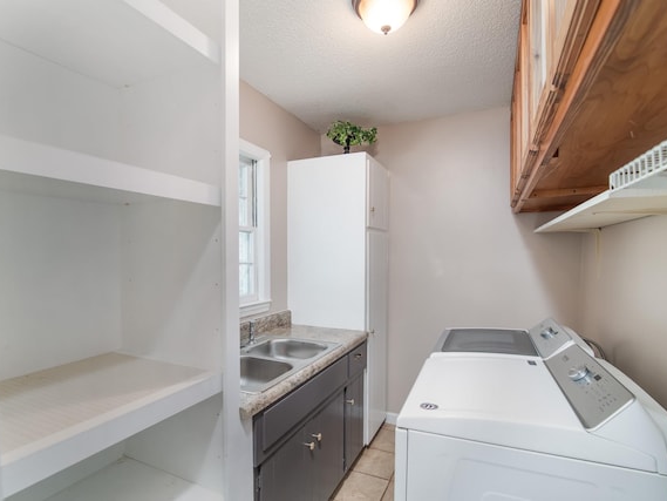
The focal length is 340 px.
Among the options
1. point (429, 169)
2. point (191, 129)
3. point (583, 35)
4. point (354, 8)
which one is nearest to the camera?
point (583, 35)

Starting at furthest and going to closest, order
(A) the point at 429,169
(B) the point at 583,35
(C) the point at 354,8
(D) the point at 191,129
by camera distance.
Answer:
(A) the point at 429,169 → (C) the point at 354,8 → (D) the point at 191,129 → (B) the point at 583,35

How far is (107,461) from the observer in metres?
1.11

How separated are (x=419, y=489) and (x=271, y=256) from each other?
1757 millimetres

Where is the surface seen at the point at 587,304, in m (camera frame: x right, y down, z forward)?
(1.68, 0.36, 2.29)

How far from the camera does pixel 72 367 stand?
1016 millimetres

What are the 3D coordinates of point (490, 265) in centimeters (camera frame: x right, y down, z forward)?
(123, 12, 268)

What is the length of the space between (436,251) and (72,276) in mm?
2442

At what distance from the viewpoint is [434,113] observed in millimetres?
2695

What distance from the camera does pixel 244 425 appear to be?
121 cm

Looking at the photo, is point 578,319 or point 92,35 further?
point 578,319

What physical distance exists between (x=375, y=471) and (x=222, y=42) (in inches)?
101

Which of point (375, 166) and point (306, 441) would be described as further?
point (375, 166)

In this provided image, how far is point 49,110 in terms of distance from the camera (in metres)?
0.98

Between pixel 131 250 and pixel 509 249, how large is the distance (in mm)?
2523

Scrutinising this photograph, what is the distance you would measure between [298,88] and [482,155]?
1498mm

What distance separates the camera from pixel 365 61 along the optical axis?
194cm

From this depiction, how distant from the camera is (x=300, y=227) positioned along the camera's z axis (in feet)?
8.64

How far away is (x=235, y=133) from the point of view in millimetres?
1012

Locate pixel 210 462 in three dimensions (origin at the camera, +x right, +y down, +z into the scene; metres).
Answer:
(-0.38, 0.65, 1.02)

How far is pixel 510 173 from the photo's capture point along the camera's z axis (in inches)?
98.0

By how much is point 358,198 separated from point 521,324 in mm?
1570
